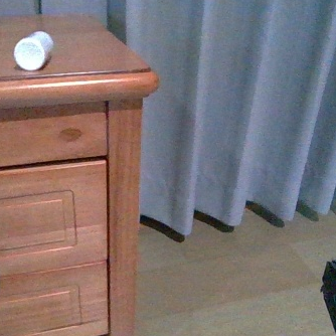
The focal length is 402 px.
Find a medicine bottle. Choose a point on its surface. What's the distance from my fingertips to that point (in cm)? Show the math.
Where the fingertips would meet: pixel (156, 275), depth ≈ 10.0 cm
Medicine bottle: pixel (33, 51), depth ≈ 39.0 cm
Ahead = object depth − fingertip depth = 39.0 − 10.0 = 29.0 cm
Right of the fingertips ≈ -9.7 cm
Down from the fingertips ≈ -15.3 cm
Straight-line distance = √(ahead² + right² + down²) = √(29.0² + (-9.7)² + (-15.3)²) = 34.2 cm
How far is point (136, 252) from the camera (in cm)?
53.0
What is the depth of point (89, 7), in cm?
74.8
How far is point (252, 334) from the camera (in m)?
0.740
